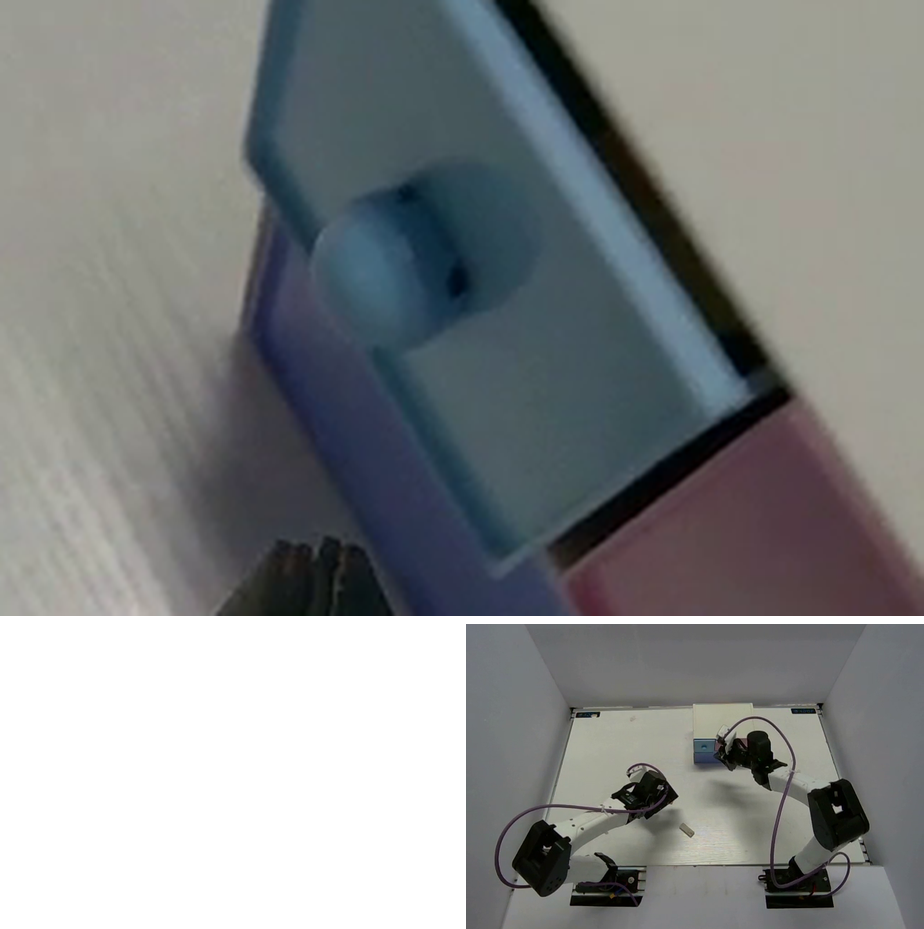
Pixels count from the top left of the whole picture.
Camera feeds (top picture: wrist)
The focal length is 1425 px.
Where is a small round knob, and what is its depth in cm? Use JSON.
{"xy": [411, 252], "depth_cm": 16.2}
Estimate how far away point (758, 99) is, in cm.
13.8
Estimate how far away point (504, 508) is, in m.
0.19
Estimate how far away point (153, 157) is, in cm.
29.8
